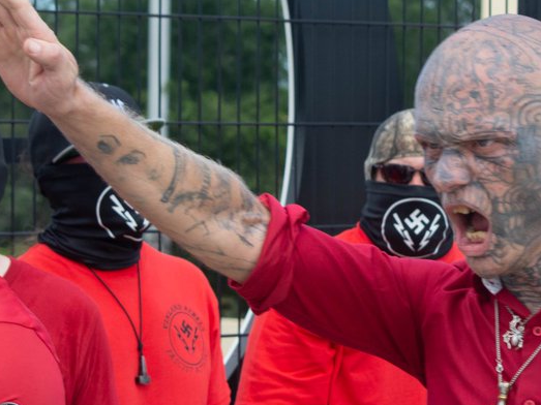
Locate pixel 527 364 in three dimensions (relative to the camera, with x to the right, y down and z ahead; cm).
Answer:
(42, 27, 225)

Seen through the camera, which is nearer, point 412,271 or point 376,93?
point 412,271

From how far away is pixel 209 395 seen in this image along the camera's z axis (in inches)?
138

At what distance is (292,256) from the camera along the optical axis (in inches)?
91.8

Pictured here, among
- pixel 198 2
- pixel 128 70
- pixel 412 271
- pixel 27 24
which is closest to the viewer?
pixel 27 24

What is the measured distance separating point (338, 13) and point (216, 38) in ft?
1.53

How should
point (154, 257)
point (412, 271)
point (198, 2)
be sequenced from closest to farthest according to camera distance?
1. point (412, 271)
2. point (154, 257)
3. point (198, 2)

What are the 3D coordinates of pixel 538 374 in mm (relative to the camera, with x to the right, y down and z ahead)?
(439, 283, 2223)

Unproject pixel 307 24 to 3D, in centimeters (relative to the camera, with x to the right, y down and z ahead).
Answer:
(14, -65, 497)

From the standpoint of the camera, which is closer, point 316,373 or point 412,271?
point 412,271

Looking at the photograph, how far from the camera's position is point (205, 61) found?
16.9 ft

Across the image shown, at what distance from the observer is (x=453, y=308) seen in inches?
95.9

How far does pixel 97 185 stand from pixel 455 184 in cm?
146

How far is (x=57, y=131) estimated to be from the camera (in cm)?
354

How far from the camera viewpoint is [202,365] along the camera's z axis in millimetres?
3468

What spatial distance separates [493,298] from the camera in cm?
237

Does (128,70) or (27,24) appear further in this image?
(128,70)

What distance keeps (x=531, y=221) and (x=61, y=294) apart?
3.59ft

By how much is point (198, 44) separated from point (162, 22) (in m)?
0.18

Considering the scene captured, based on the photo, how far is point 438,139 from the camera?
2.24 meters

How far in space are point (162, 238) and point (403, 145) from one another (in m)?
1.19

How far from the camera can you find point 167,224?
7.30 ft

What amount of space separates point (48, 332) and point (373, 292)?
2.33ft
